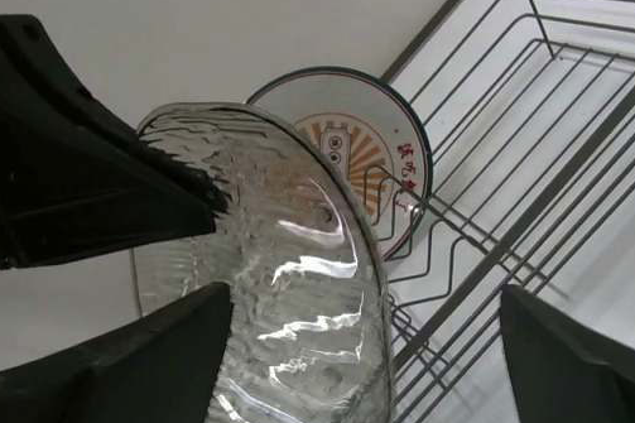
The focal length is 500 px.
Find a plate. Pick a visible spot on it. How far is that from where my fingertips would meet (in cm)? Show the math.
Where the fingertips would meet: at (362, 295), depth ≈ 14.9 cm
Plate: at (366, 130), depth ≈ 45.7 cm
Forward = object depth − fingertip depth = 45.7 − 14.9 = 30.8 cm
Right of the fingertips ≈ -0.9 cm
Down from the fingertips ≈ -11.1 cm
Distance = √(forward² + right² + down²) = √(30.8² + (-0.9)² + (-11.1)²) = 32.8 cm
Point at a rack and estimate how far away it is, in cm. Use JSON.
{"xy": [557, 92], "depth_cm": 47.5}
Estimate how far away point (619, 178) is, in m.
0.381
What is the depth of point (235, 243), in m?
0.208
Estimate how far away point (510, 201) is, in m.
0.444
